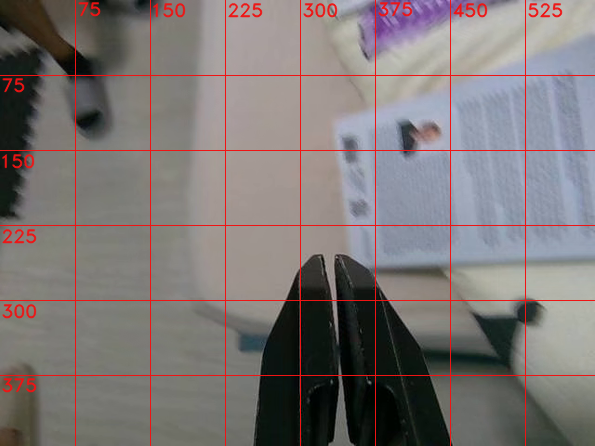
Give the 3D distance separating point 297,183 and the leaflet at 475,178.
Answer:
The 3D distance between point 297,183 and the leaflet at 475,178 comes to 178 mm.
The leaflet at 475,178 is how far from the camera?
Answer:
Seen from the camera, the leaflet at 475,178 lies at a depth of 297 mm.
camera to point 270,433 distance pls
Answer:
Along the camera's viewing axis, point 270,433 is 62 mm out.
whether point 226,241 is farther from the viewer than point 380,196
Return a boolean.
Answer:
true
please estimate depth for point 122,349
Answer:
The range from the camera to point 122,349 is 867 mm.
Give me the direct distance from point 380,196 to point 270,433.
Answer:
The distance separating point 380,196 and point 270,433 is roughly 301 mm.
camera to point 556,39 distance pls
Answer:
Point 556,39 has a depth from the camera of 313 mm.
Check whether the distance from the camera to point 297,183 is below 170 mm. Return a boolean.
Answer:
false
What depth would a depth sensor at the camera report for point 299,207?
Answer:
Measured from the camera, point 299,207 is 399 mm away.
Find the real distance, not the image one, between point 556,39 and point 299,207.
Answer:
The actual distance between point 556,39 and point 299,207 is close to 267 mm.
